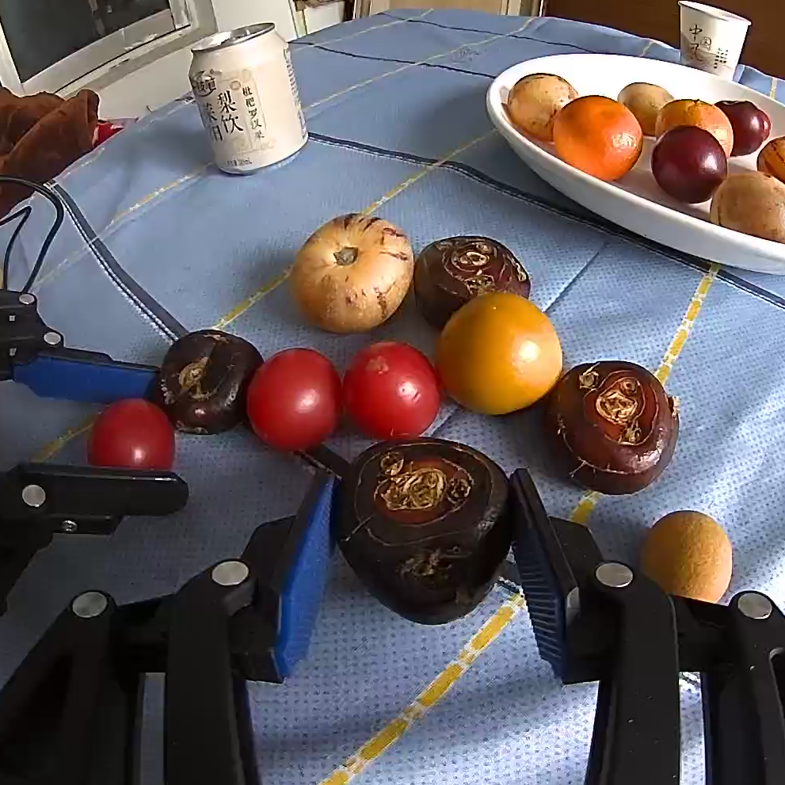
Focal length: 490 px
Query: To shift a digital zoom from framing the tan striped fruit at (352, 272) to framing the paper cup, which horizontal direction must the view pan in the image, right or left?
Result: Right
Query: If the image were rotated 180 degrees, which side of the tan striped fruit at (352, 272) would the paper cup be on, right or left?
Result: Left
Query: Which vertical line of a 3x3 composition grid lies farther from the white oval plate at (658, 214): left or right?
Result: Left
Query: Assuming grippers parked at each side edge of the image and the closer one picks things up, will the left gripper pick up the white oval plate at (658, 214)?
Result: No
